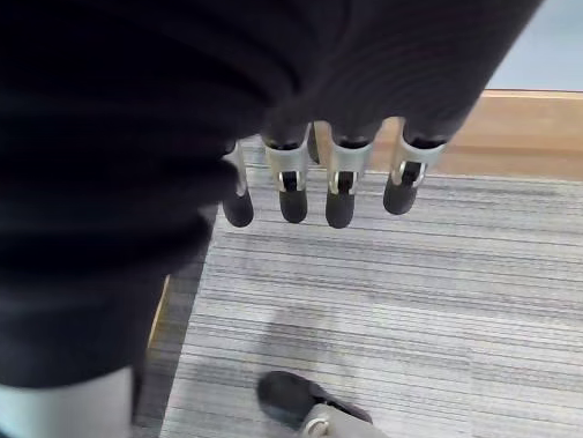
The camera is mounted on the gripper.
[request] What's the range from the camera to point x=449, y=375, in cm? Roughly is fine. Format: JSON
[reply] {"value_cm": 57}
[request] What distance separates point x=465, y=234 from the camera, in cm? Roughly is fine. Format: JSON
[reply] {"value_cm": 68}
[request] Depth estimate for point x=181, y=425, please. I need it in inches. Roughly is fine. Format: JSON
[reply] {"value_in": 22}
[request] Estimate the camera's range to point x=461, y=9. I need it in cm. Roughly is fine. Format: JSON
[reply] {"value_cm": 6}
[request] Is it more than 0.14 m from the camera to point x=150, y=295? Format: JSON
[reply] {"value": false}
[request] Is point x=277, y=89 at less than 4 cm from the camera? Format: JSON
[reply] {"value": false}
